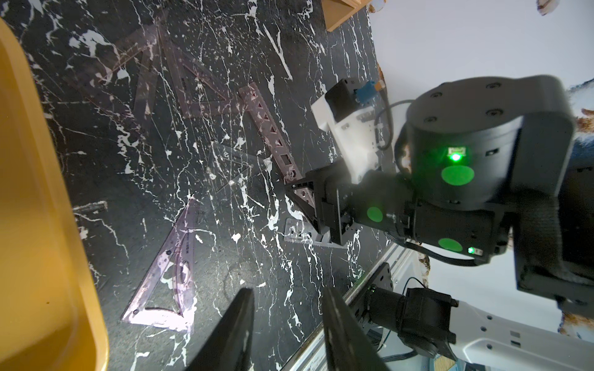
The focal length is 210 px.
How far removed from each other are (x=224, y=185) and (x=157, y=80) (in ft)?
0.392

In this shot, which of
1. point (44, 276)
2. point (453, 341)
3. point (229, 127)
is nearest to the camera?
point (44, 276)

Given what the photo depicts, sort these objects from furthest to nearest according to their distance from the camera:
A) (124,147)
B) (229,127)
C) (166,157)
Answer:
(229,127) > (166,157) > (124,147)

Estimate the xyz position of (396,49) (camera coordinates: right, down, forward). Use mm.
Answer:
(279, -322, 541)

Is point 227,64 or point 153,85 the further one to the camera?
point 227,64

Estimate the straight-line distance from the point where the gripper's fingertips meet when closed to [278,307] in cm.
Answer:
21.6

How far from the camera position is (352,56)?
1.519 feet

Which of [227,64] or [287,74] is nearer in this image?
[227,64]

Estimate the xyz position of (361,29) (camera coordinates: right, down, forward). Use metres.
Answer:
(0.174, -0.347, 0.504)

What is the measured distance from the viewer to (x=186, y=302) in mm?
208

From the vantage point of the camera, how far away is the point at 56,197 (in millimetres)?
112

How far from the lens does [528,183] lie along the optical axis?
0.127 m

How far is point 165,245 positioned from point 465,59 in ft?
2.154

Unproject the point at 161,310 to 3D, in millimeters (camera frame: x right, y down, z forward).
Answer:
(-120, 113, 194)

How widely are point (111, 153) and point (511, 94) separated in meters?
0.290

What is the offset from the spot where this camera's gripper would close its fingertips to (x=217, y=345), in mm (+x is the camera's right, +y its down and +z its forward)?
(-22, -4, -32)

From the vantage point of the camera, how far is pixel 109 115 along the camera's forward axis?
18.0 cm

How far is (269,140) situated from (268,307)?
0.209 m

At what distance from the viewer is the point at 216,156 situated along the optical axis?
24.0cm

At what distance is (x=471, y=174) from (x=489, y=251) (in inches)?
2.73

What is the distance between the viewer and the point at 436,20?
478 millimetres

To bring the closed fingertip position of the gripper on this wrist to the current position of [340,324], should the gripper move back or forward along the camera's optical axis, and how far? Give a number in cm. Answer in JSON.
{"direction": "back", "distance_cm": 1.7}

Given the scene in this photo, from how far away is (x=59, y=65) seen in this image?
0.162 m

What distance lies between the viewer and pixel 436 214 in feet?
0.569

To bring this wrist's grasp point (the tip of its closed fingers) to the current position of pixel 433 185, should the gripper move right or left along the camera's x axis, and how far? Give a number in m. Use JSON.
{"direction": "right", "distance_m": 0.102}

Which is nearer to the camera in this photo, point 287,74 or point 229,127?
point 229,127

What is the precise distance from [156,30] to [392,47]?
0.557m
